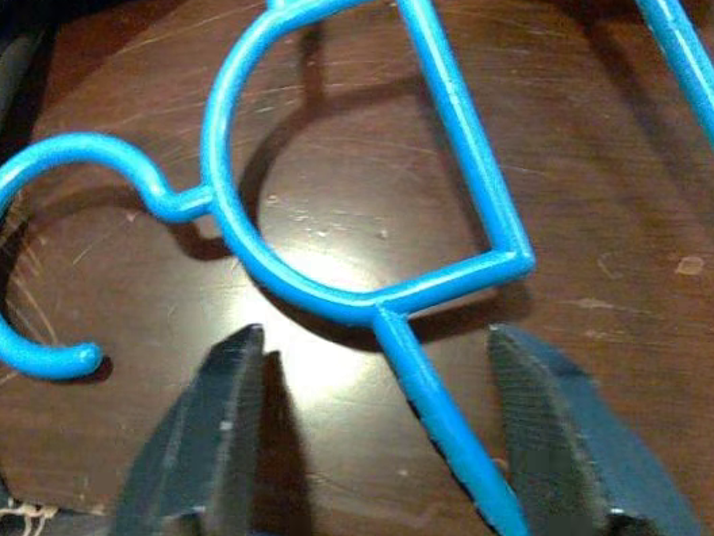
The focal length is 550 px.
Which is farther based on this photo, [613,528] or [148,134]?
[148,134]

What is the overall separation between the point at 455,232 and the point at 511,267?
24mm

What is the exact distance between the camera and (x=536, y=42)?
0.465ft

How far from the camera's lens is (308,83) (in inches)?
5.62

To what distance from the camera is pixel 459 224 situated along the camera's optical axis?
0.13 m

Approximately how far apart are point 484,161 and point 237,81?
56 mm

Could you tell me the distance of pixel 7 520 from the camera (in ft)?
0.38

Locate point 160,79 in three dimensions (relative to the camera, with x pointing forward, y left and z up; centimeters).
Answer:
(14.9, 5.5, 5.3)

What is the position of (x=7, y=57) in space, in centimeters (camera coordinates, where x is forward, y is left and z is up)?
(14.6, 9.7, 5.8)

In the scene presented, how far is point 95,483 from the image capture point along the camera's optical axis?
111 mm

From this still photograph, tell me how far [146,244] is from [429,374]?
7.5 centimetres

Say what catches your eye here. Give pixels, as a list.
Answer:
- hanger (377, 310)

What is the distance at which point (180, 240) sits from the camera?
5.11 inches

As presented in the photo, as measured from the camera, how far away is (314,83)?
0.14m

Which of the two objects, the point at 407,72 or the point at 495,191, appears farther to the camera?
the point at 407,72

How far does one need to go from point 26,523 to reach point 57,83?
0.11 metres

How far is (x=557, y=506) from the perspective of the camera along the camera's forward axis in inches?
3.05
